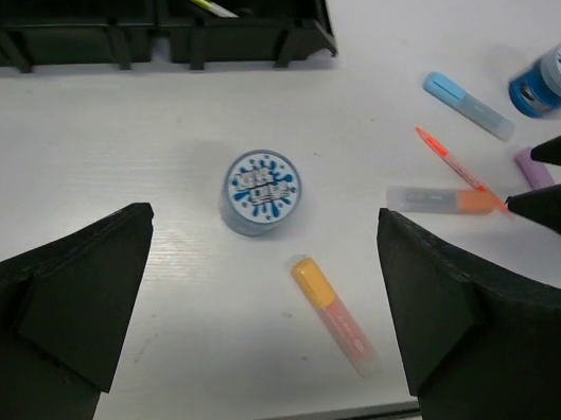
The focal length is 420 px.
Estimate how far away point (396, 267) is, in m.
0.124
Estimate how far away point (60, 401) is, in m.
0.091
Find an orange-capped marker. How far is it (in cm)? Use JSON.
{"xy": [305, 272], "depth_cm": 38.4}
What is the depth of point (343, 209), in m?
0.422
